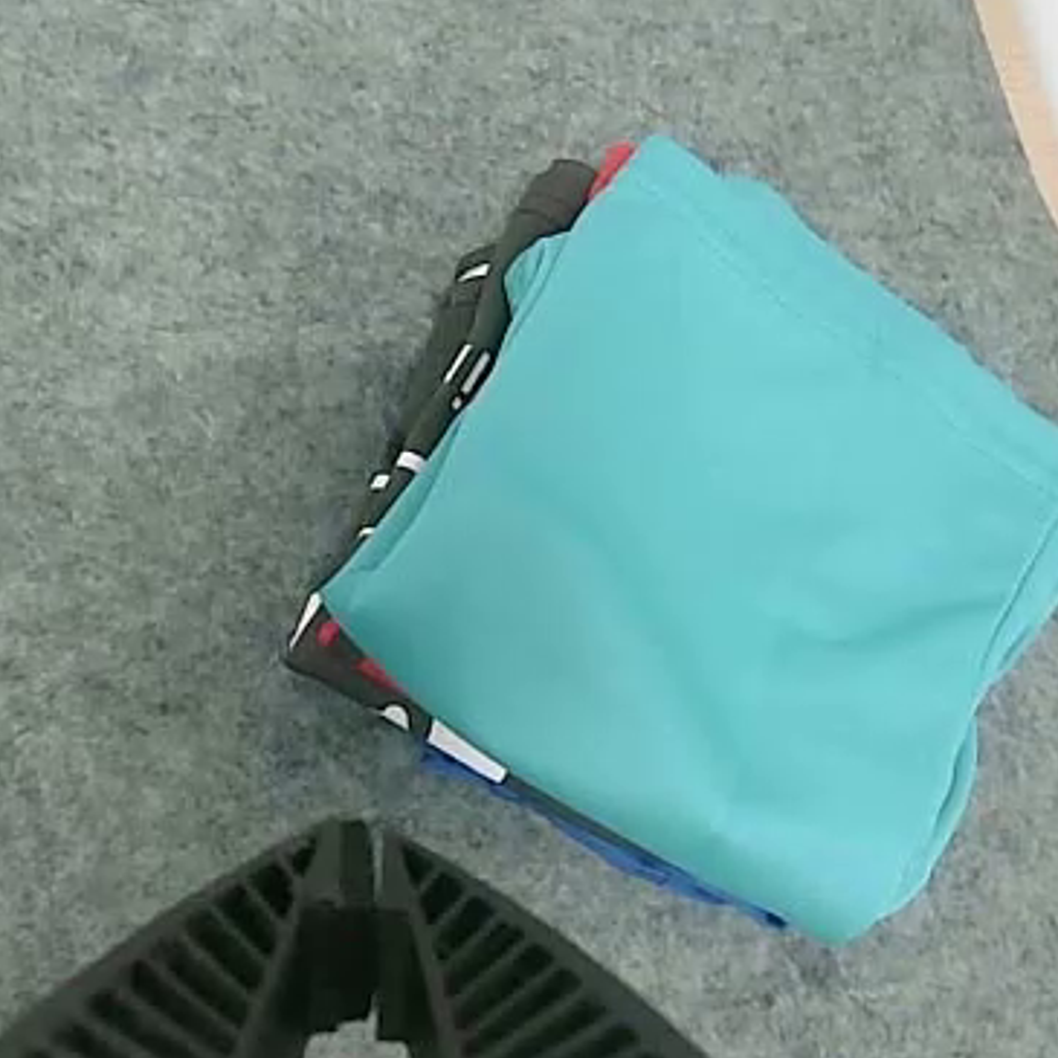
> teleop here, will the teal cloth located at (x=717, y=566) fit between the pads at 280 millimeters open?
yes
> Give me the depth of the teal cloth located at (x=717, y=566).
Roughly 30.1 centimeters.
